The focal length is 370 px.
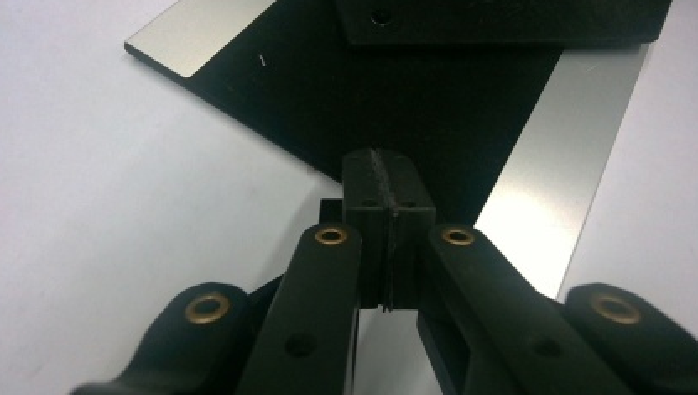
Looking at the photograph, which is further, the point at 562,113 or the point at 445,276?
the point at 562,113

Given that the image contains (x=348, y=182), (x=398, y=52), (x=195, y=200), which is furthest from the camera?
(x=398, y=52)

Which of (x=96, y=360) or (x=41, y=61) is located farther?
(x=41, y=61)

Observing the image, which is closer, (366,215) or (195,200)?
(366,215)

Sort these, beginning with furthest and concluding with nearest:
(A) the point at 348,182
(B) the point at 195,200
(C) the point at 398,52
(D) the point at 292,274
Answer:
(C) the point at 398,52, (B) the point at 195,200, (A) the point at 348,182, (D) the point at 292,274

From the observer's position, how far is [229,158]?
0.116 metres

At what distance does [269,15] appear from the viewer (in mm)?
136

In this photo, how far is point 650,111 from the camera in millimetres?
139

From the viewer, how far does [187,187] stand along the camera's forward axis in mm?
111

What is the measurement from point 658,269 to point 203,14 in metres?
0.182

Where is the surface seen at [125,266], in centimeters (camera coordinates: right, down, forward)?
(-6.1, 1.9, 10.0)

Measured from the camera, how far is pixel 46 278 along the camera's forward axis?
0.097 m

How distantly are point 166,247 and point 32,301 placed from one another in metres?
0.034

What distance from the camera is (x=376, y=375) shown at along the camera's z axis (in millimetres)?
93

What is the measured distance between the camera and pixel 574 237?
114mm

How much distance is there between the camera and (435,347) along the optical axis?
0.073m

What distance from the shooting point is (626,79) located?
145 mm

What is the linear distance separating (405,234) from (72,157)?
10.5 centimetres

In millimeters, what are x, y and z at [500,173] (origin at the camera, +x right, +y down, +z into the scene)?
(49, -8, 116)

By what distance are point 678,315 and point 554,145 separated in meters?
0.062

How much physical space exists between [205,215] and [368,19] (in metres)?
0.091

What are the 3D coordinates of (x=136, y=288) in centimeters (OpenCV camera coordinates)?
(-5.7, 2.4, 9.7)
